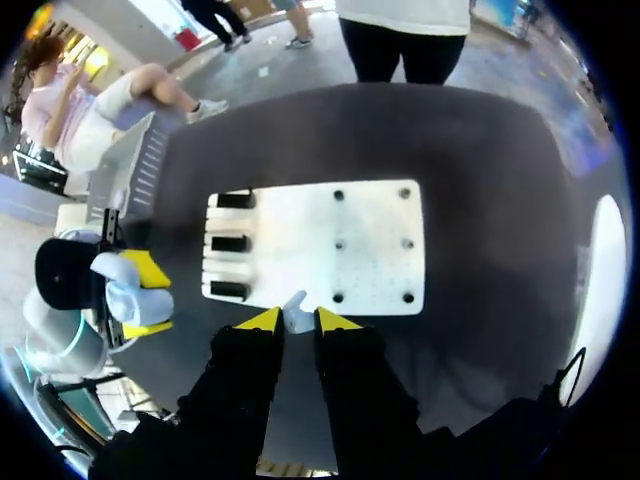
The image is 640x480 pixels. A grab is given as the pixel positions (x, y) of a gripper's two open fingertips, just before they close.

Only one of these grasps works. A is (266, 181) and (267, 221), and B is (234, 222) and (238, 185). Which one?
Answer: B

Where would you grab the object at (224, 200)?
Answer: [[238, 218], [239, 189]]

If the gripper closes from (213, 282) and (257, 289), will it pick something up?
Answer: Yes

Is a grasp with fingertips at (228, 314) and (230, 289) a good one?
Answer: No

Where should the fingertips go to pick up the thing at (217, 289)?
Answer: [[233, 303], [234, 273]]

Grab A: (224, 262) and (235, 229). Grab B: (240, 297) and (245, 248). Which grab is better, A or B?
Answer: A

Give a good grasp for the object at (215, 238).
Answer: [[234, 260], [236, 231]]

